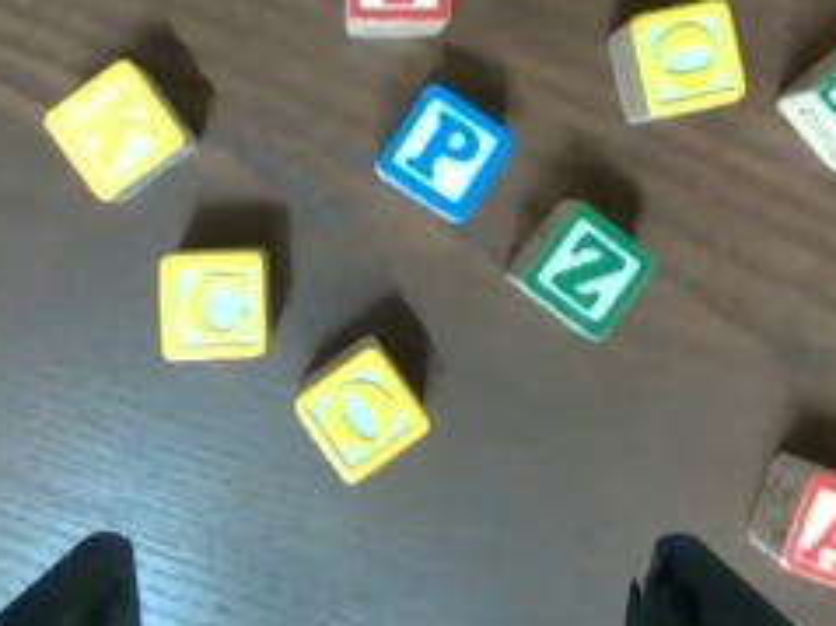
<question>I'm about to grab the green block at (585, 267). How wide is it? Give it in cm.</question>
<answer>Somewhere near 3.3 centimeters.</answer>
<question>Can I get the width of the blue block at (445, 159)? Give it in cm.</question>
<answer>About 3.0 centimeters.</answer>
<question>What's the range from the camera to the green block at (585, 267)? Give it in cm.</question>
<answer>It's roughly 33.0 centimeters from the lens.</answer>
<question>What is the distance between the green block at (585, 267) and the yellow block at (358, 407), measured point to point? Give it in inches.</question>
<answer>roughly 3.0 inches</answer>
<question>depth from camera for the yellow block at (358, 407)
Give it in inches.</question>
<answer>The yellow block at (358, 407) sits about 12.9 inches away.</answer>
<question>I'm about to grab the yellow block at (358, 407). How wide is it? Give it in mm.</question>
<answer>The yellow block at (358, 407): about 31 millimeters.</answer>
